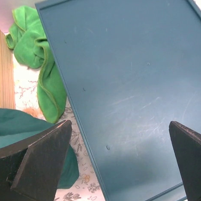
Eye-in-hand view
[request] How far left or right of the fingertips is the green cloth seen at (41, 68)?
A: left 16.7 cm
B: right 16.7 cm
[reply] A
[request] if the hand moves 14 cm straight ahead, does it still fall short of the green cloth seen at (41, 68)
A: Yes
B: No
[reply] A
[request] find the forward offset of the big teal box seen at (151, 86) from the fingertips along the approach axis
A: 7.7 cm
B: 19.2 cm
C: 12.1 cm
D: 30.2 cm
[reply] A
